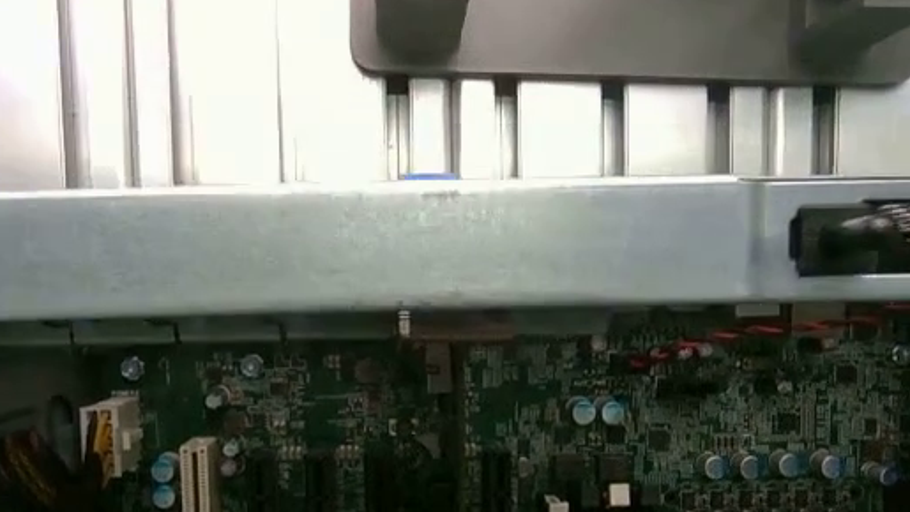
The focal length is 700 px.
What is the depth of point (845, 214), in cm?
9.3
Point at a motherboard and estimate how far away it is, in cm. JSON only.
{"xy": [674, 472], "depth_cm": 24.8}
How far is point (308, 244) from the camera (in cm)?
9.3
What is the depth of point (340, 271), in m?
0.093
